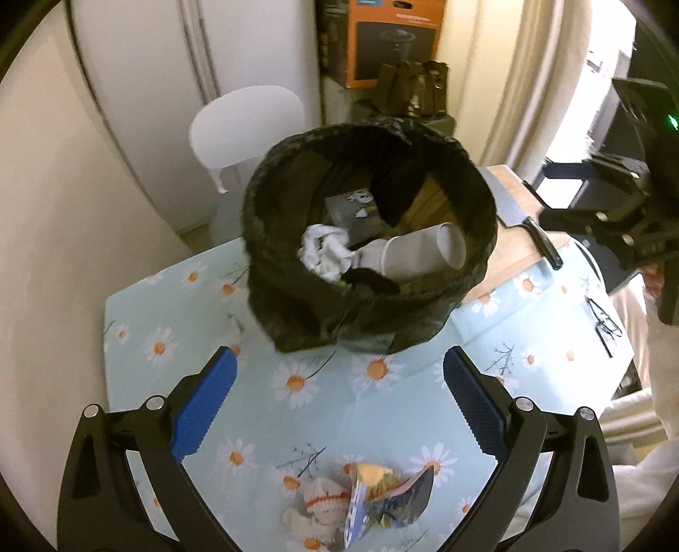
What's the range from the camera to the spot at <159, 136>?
862 mm

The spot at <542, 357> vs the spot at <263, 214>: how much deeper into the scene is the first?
50 mm

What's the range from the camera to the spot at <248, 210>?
210 mm

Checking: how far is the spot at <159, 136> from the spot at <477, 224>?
1288 mm

